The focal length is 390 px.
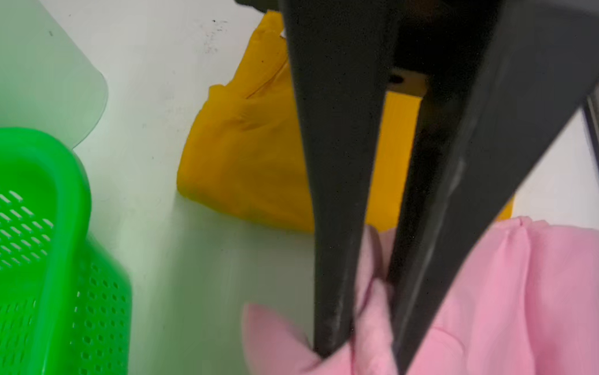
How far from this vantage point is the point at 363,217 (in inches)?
2.91

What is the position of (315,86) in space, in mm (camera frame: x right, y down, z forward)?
(3, -15, 68)

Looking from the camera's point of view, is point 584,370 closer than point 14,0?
Yes

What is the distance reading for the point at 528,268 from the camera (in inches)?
7.42

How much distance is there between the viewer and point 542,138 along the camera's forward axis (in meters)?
0.062

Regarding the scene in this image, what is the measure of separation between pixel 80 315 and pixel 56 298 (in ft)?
0.089

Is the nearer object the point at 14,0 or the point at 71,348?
the point at 71,348

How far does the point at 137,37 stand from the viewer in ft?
1.324

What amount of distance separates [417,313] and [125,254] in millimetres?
253

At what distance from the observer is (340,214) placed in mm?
73

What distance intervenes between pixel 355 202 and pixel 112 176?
29.5 centimetres

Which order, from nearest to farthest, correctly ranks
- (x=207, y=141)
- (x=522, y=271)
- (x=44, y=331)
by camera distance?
1. (x=44, y=331)
2. (x=522, y=271)
3. (x=207, y=141)

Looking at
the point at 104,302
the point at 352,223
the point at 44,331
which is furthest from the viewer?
the point at 104,302

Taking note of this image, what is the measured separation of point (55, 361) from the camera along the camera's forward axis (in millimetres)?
158

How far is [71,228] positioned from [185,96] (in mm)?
191

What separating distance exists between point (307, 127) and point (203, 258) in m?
0.214

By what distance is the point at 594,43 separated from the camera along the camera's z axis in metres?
0.058

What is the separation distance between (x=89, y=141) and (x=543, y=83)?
1.171 feet

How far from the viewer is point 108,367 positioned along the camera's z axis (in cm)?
21.0

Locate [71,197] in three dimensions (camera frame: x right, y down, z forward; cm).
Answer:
(-10.3, 0.6, 18.6)

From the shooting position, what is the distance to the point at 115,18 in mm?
428

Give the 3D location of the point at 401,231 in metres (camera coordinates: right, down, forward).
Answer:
(0.023, 0.010, 0.086)

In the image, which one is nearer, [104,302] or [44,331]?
[44,331]
